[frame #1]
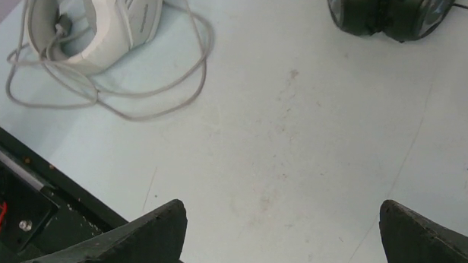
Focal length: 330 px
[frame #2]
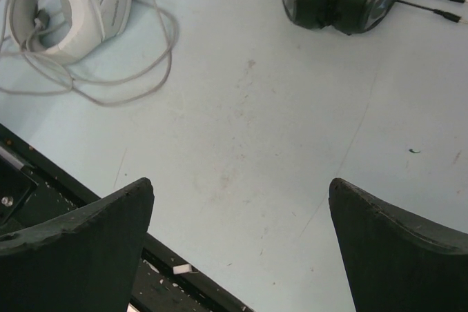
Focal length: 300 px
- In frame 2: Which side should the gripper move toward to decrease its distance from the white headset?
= left
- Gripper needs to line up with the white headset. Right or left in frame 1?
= left
